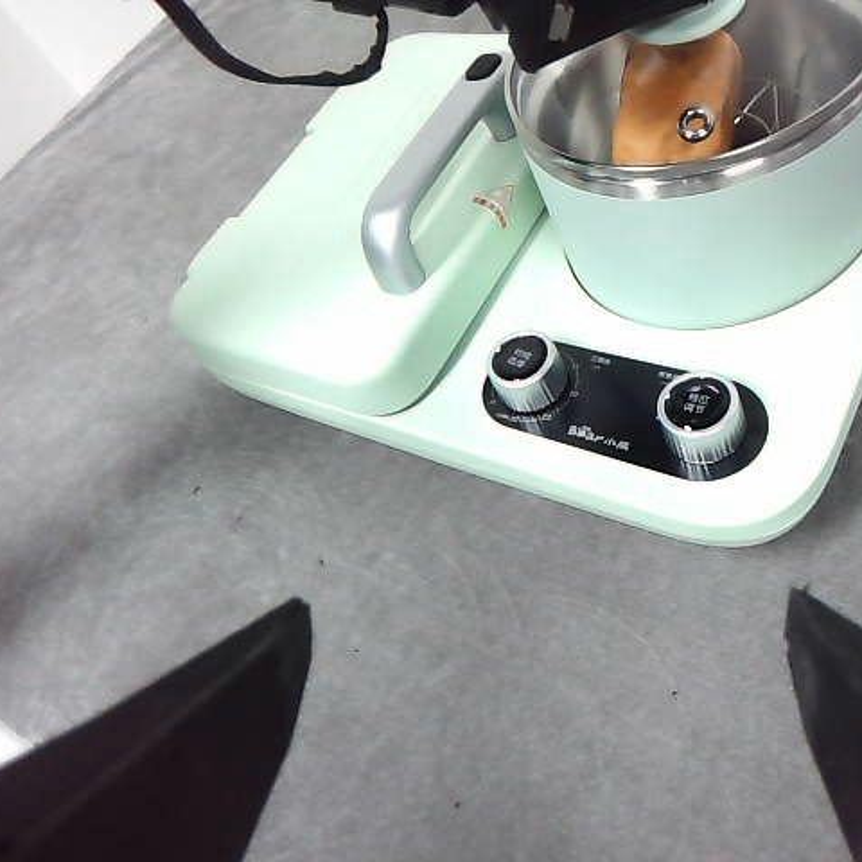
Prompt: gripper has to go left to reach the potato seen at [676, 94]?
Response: no

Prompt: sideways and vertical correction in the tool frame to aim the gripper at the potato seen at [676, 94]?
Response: 5.1 centimeters right, 7.9 centimeters up

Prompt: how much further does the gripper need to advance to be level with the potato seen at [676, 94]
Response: approx. 25.1 centimeters

